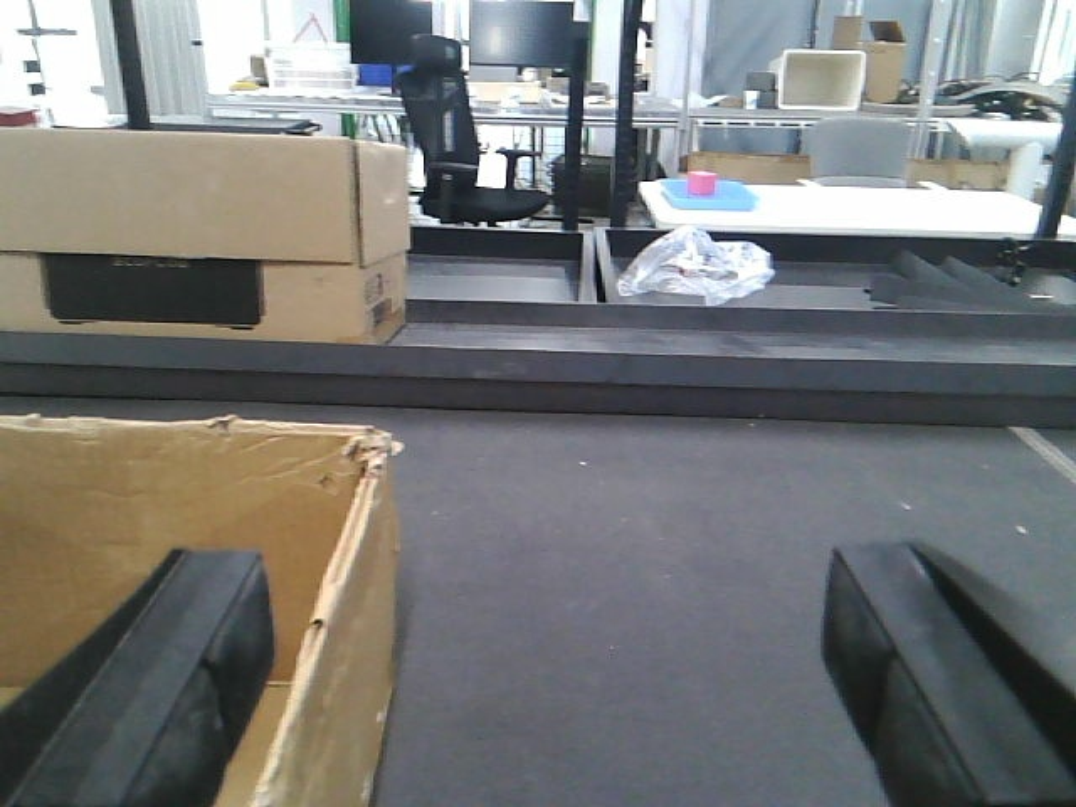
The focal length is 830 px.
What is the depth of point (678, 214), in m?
2.138
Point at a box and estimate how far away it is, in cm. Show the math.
Position in the image: (185, 234)
Endpoints: (199, 335), (207, 133)
Apparent size = √((207 - 199)² + (335 - 133)²) = 202 px
Physical size ≈ 22.9 cm
Distance = focal length · physical size / apparent size = 830 · 22.9 / 202 = 94.1 cm
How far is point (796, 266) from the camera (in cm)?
188.8
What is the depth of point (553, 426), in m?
0.917
